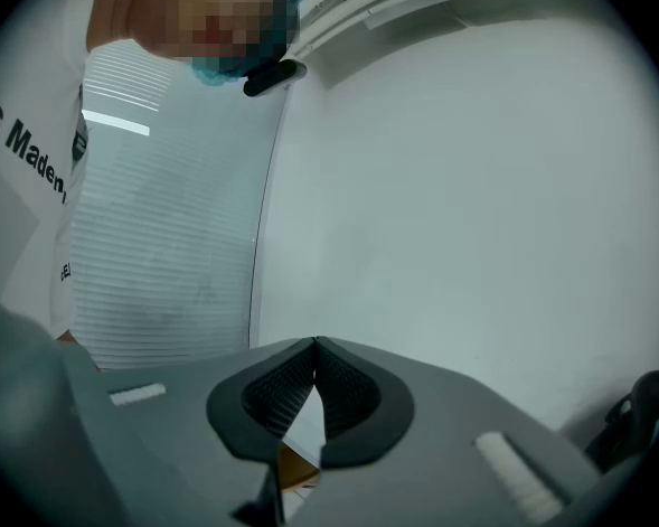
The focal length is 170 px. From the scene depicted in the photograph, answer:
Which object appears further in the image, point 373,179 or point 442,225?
point 373,179

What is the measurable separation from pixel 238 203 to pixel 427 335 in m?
0.77

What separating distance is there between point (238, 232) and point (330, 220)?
363mm

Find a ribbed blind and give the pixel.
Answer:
(152,254)

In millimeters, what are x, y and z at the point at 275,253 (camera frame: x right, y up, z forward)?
(-203, 38, 617)

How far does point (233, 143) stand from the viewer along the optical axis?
0.53 metres

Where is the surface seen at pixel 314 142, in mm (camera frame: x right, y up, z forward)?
(-70, 626, 758)

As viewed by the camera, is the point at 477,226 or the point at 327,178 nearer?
the point at 477,226

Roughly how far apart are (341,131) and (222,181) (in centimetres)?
62.1

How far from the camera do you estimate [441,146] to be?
1.524ft

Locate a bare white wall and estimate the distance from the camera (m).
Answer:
[467,176], 0.415 m

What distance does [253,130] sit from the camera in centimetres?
57.5

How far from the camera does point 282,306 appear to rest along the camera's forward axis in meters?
0.63

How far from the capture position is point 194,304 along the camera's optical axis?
0.44 metres

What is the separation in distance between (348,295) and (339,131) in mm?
796

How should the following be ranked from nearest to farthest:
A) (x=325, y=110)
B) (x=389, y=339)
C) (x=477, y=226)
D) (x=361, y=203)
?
(x=477, y=226)
(x=389, y=339)
(x=361, y=203)
(x=325, y=110)

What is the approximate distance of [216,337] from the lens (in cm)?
48.2

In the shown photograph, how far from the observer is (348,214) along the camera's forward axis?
650 millimetres

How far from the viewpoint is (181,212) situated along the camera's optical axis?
1.364ft
